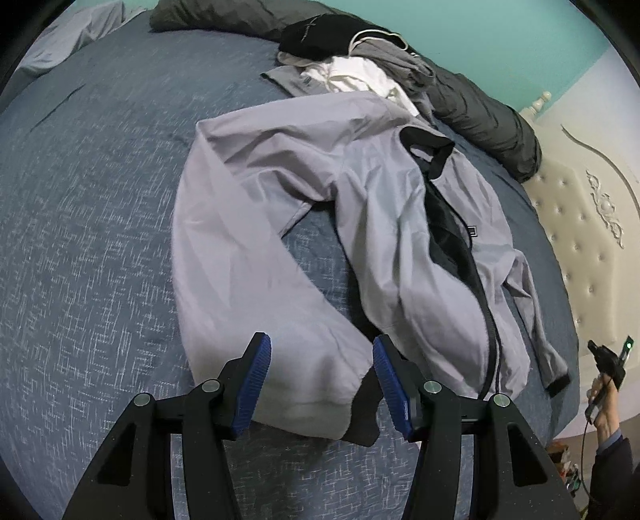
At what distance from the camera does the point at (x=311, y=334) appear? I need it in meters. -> 0.203 meters
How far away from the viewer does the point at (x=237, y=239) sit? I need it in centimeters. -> 21.0 centimeters
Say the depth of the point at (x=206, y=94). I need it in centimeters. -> 30.9 centimeters
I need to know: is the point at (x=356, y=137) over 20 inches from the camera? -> No
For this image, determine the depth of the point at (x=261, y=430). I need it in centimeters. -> 17.0 centimeters
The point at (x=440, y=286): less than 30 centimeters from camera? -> Yes
